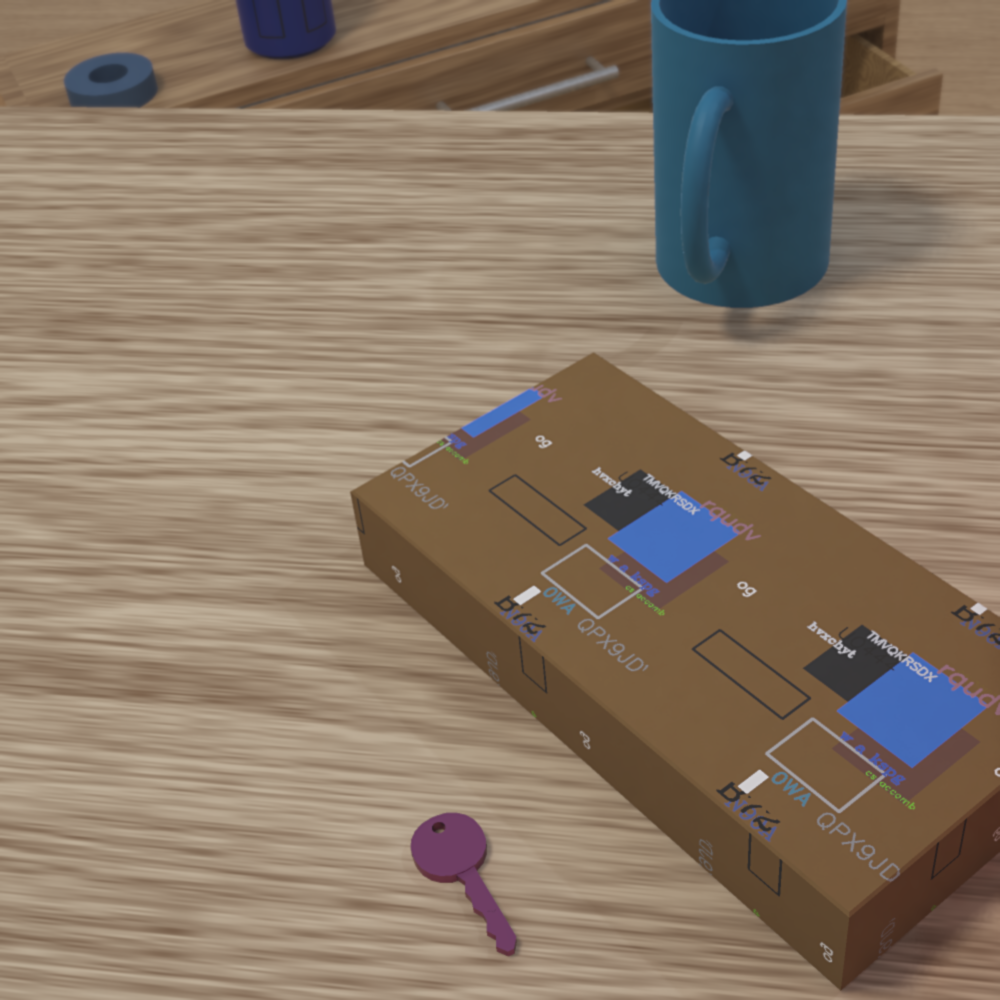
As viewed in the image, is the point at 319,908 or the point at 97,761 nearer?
the point at 319,908

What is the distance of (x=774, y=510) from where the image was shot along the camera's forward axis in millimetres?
503

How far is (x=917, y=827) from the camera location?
41.2cm

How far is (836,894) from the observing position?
399 mm

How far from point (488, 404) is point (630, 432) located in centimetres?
9.0

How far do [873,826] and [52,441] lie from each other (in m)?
0.354

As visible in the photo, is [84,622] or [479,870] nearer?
[479,870]

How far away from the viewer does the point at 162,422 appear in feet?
2.032

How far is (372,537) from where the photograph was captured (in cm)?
53.1

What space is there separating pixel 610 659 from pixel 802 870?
8.7 centimetres

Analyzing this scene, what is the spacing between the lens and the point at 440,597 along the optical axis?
20.02 inches

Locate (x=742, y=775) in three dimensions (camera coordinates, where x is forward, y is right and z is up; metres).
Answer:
(0.428, 0.065, -0.074)

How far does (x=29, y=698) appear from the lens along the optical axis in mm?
518

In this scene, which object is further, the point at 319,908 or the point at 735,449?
the point at 735,449

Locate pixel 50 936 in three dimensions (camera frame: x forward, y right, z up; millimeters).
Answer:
(451, -127, -123)

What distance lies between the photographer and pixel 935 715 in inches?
17.24

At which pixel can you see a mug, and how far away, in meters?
[755,147], 0.594 meters

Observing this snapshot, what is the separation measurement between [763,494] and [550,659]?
0.312ft
